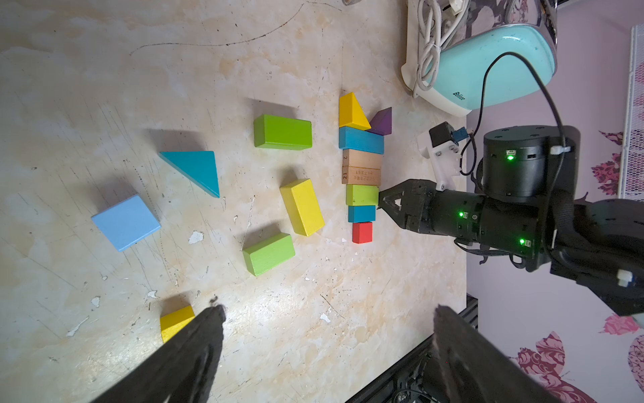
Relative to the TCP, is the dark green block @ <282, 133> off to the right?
Nope
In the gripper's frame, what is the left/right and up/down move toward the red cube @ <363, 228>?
Right by 62 millimeters, down by 116 millimeters
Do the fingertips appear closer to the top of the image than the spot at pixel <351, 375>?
Yep
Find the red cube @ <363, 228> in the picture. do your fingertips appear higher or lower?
Lower
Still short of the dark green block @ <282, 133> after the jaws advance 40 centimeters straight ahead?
Nope
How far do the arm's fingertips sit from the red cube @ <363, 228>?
262 millimeters
